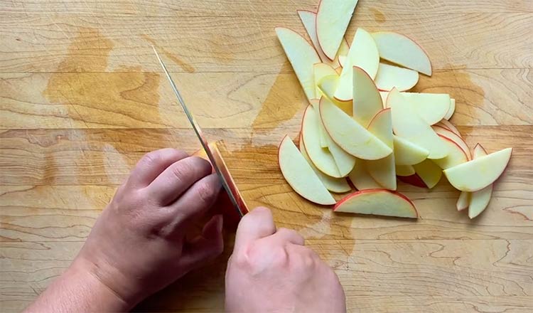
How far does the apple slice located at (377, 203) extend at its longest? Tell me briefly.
7.0 cm end to end.
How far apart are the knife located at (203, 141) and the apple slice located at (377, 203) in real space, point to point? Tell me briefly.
~17.8 cm
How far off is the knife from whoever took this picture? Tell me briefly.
Maybe 69.5 cm.
